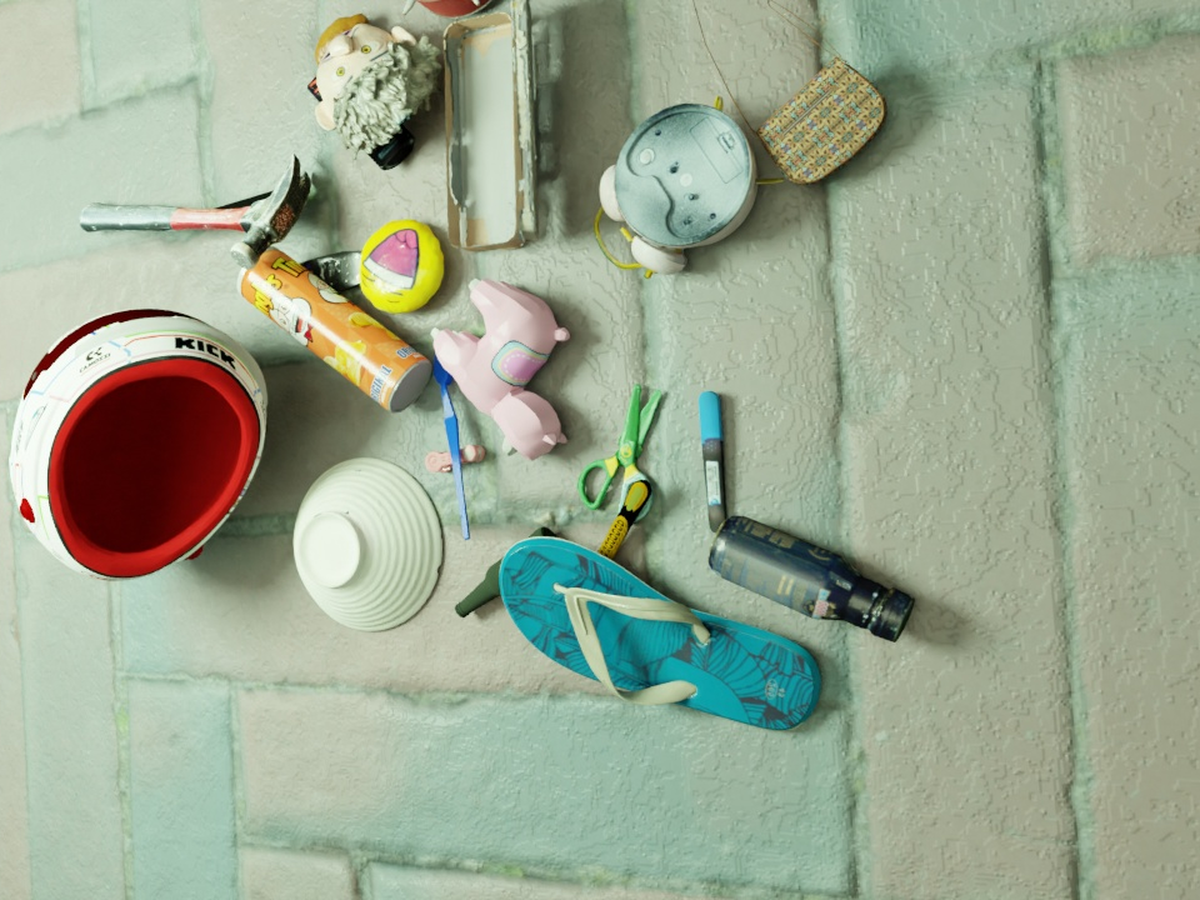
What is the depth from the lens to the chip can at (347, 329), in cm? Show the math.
Edges: (254, 265), (421, 395)
True size across the view ≈ 21.0 cm
Size in pixels = √((421 - 254)² + (395 - 265)²) = 212 px
Focal length ≈ 1150 px
Distance = focal length × true size / size in pixels = 1150 × 21.0 / 212 = 113.9 cm
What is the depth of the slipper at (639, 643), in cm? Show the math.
Edges: (498, 568), (813, 712)
True size across the view ≈ 29.8 cm
Size in pixels = √((813 - 498)² + (712 - 568)²) = 346 px
Distance = focal length × true size / size in pixels = 1150 × 29.8 / 346 = 99.0 cm
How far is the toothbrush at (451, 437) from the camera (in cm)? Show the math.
Edges: (438, 360), (470, 536)
True size across the view ≈ 16.9 cm
Size in pixels = √((470 - 438)² + (536 - 360)²) = 179 px
Distance = focal length × true size / size in pixels = 1150 × 16.9 / 179 = 108.6 cm
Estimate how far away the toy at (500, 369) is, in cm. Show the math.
Edges: (436, 328), (548, 452)
True size across the view ≈ 15.3 cm
Size in pixels = √((548 - 436)² + (452 - 328)²) = 167 px
Distance = focal length × true size / size in pixels = 1150 × 15.3 / 167 = 105.4 cm
